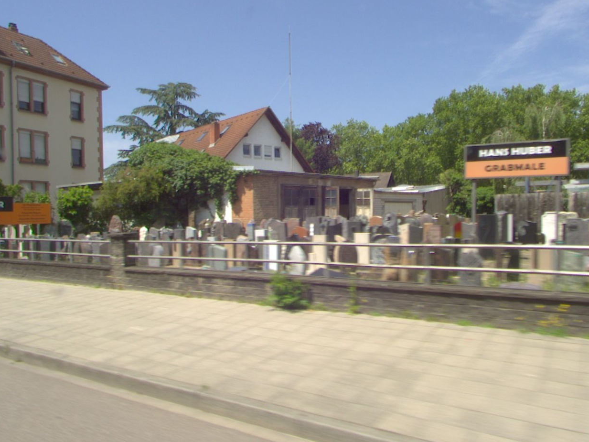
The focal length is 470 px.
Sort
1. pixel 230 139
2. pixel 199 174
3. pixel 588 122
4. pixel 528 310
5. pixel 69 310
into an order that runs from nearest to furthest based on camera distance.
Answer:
1. pixel 528 310
2. pixel 69 310
3. pixel 199 174
4. pixel 230 139
5. pixel 588 122

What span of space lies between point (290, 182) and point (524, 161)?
13082 millimetres

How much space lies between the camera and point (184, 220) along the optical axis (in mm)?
23611

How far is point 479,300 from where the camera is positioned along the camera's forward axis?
5.62 metres

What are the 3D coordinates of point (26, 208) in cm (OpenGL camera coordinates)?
(-1036, 47, -1811)

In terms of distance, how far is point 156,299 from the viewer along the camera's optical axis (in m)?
7.94

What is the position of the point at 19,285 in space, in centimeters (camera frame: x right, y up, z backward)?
(-587, -131, -1001)

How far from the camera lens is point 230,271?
9280 mm

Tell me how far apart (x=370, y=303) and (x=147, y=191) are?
1793 centimetres

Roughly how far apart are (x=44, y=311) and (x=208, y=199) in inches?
623

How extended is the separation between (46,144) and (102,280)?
2772cm

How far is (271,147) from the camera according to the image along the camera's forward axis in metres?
47.0

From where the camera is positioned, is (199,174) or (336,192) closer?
(199,174)

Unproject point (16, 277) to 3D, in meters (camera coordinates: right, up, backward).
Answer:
(-6.56, -1.28, -11.04)

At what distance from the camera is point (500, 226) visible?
13950 millimetres

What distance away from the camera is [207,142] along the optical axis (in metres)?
49.3

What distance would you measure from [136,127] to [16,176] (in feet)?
166

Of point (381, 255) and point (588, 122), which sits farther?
point (588, 122)

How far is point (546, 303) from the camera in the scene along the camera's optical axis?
525cm

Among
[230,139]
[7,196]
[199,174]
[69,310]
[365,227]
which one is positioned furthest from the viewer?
[230,139]

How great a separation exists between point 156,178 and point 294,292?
1655 centimetres

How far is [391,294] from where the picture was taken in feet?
20.3

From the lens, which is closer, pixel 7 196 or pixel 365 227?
pixel 365 227
